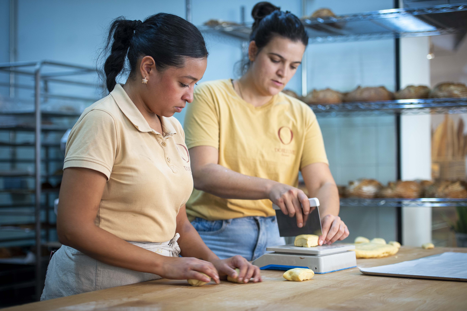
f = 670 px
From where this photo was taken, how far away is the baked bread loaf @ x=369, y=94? 323 centimeters from the camera.
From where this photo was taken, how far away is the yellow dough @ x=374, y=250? 213 centimeters from the camera.
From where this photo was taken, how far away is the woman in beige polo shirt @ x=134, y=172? 165 centimeters from the camera.
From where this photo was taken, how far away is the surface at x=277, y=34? 219 centimeters from the camera.
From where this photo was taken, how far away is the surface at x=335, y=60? 361 centimeters from the camera.
